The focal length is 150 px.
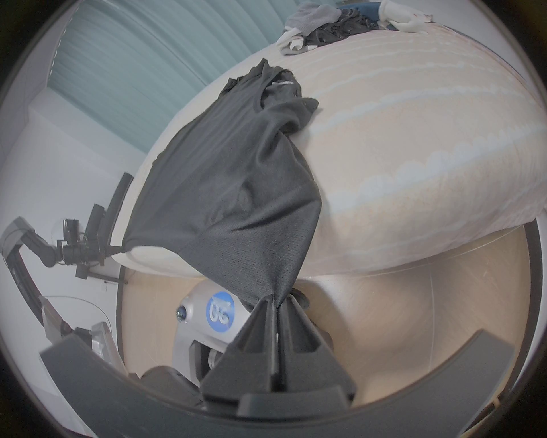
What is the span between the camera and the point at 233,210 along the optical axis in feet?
0.417

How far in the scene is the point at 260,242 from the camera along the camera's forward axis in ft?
0.354

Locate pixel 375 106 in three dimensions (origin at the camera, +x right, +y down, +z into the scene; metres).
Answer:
(0.095, -0.104, 0.099)

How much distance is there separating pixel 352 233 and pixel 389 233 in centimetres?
3.4

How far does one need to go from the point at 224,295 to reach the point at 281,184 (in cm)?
31.4

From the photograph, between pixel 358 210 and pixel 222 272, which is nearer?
pixel 358 210

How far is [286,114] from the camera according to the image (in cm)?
11.4

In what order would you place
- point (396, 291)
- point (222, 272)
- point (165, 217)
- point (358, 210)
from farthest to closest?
point (396, 291) → point (165, 217) → point (222, 272) → point (358, 210)

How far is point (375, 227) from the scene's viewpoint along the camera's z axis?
103 mm

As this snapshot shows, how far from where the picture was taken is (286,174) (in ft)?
0.350

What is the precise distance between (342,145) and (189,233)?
178mm

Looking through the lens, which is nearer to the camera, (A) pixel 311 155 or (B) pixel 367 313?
(A) pixel 311 155

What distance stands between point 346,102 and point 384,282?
1.546 feet

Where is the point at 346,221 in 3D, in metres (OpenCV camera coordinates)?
(0.055, 0.002, 0.104)

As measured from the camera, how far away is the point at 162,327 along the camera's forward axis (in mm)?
817

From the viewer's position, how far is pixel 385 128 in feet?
0.292

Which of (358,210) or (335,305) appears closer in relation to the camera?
(358,210)

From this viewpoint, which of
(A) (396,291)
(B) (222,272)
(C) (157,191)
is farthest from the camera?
(A) (396,291)

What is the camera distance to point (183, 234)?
16.1cm

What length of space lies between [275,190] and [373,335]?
1.661 feet

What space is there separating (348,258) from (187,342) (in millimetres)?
479

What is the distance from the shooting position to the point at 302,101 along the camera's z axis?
0.119 metres

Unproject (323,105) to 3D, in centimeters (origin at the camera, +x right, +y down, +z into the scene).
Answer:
(5.5, -12.4, 13.3)
